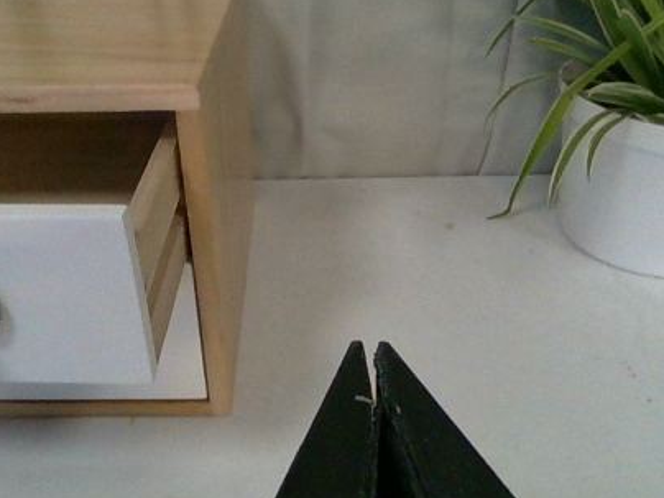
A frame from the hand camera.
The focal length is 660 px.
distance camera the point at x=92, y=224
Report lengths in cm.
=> 20.9 cm
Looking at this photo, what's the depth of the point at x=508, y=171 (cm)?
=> 62.5 cm
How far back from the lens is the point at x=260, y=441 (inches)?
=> 14.7 in
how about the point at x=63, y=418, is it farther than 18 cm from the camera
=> yes
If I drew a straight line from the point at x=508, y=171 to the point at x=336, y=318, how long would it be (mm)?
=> 260 mm
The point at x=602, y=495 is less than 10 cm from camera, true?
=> no
